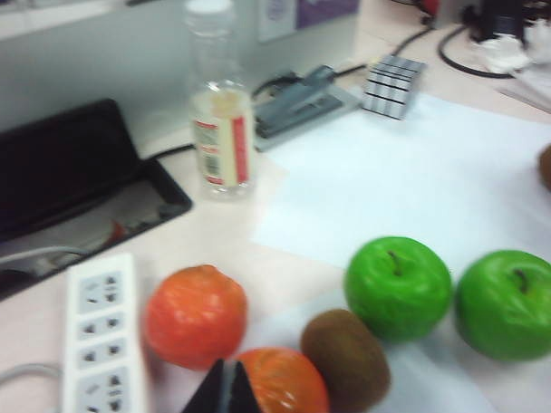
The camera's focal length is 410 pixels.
The straight-line distance between the gripper tips and the kiwi @ (338, 342) is 0.198 meters.
Measured against the claw, the power strip lies left.
